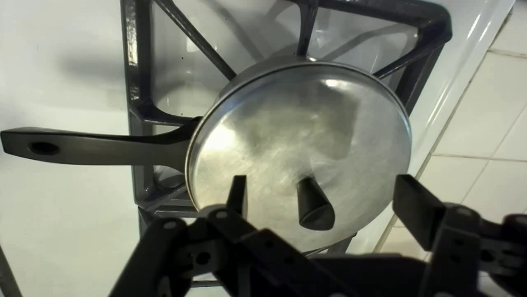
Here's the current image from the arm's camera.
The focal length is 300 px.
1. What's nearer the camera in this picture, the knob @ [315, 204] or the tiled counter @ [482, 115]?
The knob is the nearer one.
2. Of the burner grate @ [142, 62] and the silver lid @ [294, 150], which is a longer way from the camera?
That would be the burner grate.
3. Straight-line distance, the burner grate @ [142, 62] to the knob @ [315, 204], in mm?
The distance is about 178 millimetres.
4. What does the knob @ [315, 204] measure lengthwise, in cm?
Best guess, 3.6 centimetres.
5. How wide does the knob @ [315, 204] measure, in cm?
Something like 2.1 centimetres.
